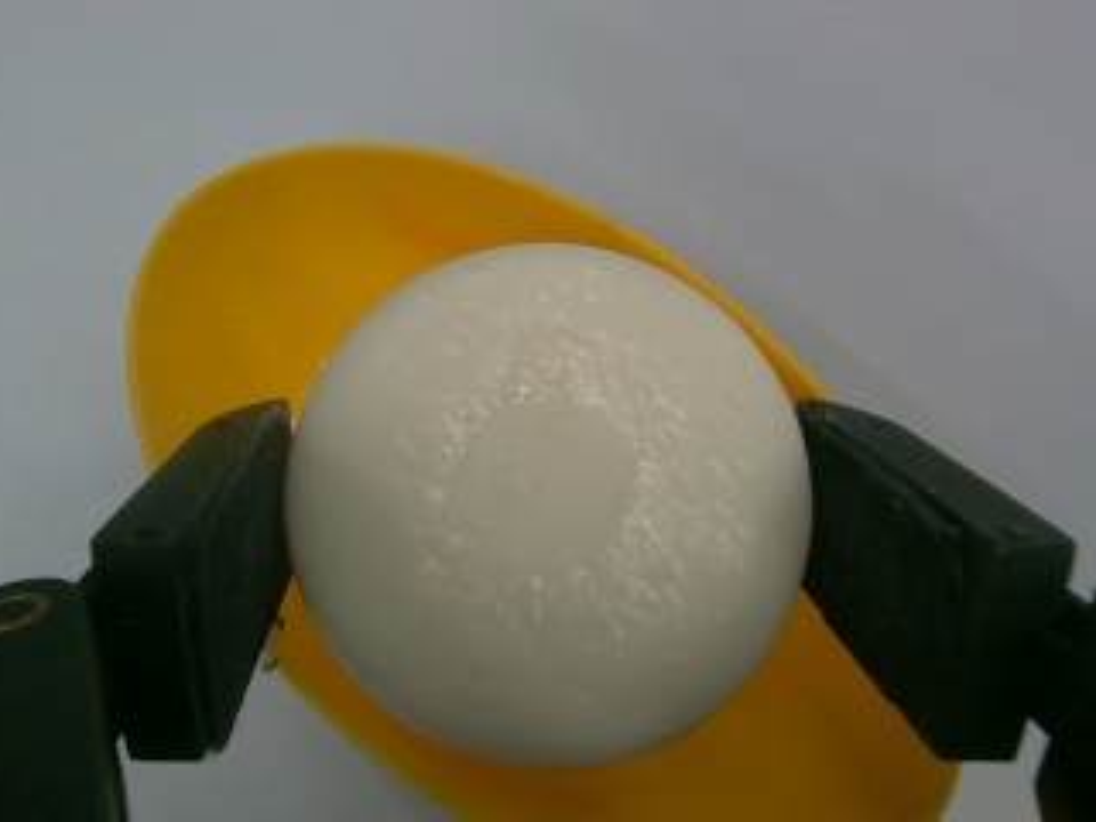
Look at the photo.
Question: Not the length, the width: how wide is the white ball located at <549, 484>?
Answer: Around 5.6 centimetres, I'd say.

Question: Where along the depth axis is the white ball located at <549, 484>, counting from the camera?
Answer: Approximately 7.4 centimetres.

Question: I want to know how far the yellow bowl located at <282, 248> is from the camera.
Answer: Depth: 11.9 centimetres.

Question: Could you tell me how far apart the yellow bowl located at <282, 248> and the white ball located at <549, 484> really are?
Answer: They're about 6.8 centimetres apart.

